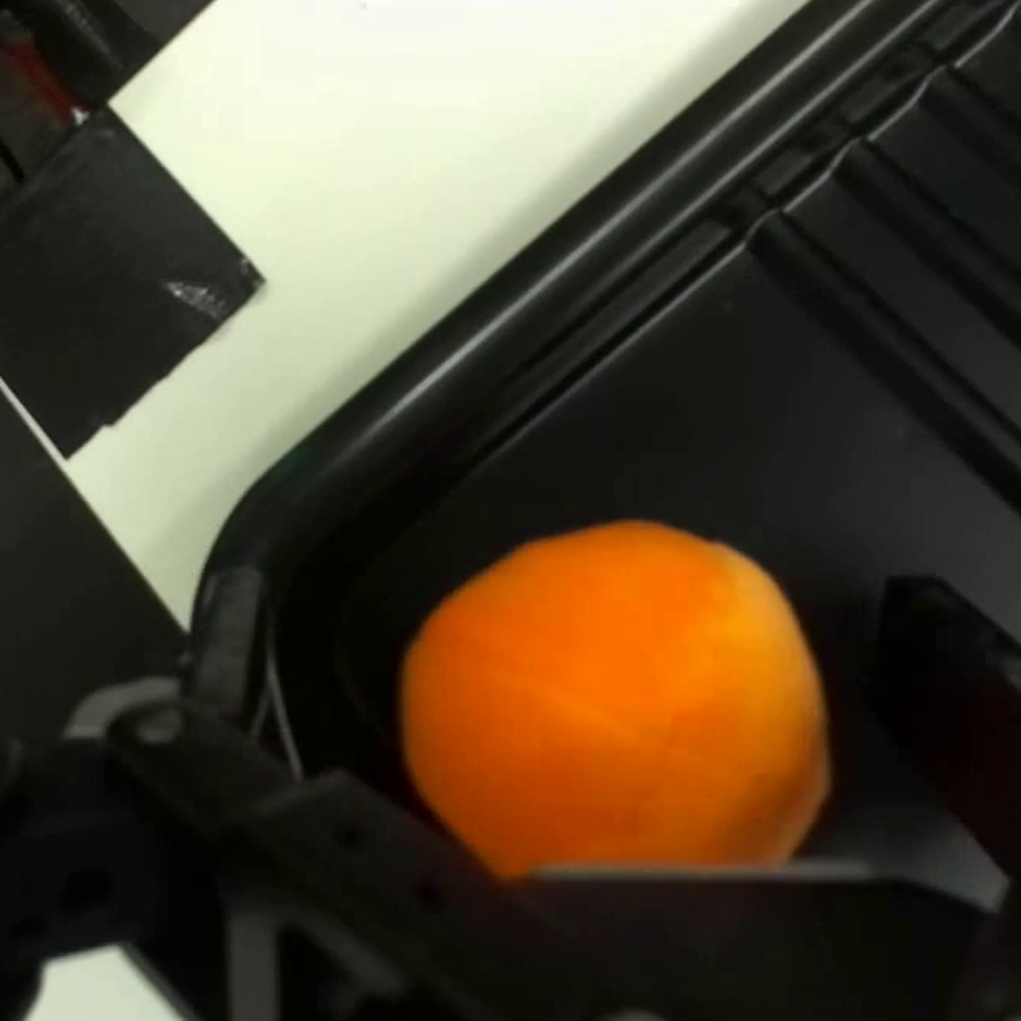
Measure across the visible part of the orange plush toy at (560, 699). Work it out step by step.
Actual size ≈ 5.4 cm
Edges: (402, 707), (819, 687)
Apparent size = √((819 − 402)² + (707 − 687)²) = 417 px
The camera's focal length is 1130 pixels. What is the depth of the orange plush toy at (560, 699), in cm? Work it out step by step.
Distance from the camera = focal length × actual size ÷ apparent size = 1130 × 5.4 ÷ 417 = 14.6 cm
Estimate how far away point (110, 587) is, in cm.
20.4
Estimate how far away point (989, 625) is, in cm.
13.7
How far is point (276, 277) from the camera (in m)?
0.204
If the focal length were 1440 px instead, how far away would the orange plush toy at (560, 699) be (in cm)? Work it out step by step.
Distance from the camera = focal length × actual size ÷ apparent size = 1440 × 5.4 ÷ 417 = 18.6 cm
